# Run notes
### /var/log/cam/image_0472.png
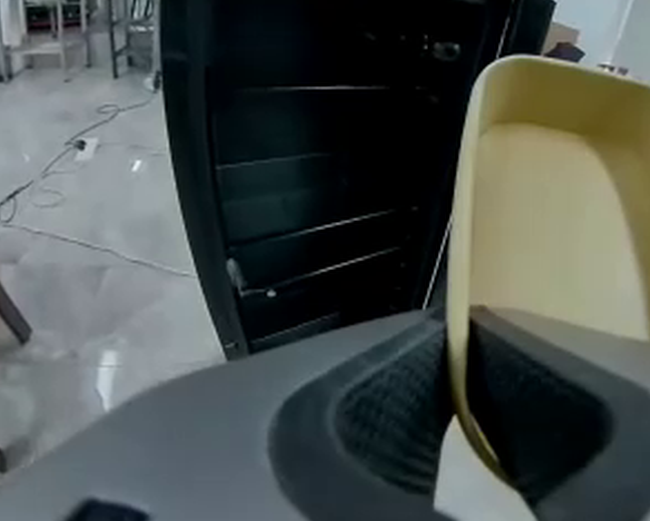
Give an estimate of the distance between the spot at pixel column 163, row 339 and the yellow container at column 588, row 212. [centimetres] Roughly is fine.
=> About 124 centimetres.
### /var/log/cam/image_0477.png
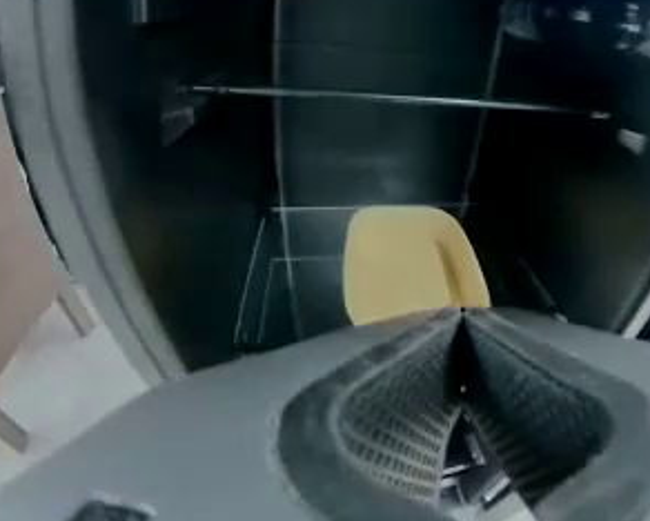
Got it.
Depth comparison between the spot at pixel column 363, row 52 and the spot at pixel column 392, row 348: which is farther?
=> The spot at pixel column 363, row 52.
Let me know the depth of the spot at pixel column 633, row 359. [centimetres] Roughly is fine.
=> About 6 centimetres.
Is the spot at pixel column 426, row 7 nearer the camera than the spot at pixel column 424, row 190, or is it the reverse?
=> The spot at pixel column 426, row 7.
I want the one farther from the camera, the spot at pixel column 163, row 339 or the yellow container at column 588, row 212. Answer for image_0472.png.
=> The spot at pixel column 163, row 339.
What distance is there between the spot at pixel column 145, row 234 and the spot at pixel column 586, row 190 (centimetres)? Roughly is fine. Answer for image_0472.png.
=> About 160 centimetres.
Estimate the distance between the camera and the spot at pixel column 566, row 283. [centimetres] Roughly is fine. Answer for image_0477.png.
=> About 28 centimetres.
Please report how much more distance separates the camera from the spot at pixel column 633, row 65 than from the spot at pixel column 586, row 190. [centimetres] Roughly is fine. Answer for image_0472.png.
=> About 162 centimetres.
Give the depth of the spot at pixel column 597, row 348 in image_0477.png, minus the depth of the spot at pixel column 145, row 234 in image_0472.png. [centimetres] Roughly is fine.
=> -140 centimetres.
